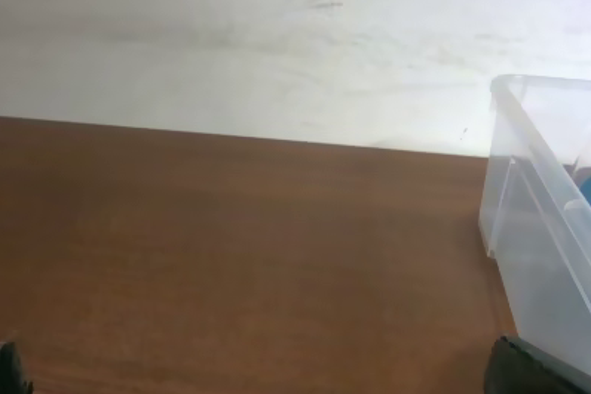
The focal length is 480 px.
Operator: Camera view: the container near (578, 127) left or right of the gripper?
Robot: Right.
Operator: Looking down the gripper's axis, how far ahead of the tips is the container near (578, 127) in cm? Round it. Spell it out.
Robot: Thirty-four centimetres.
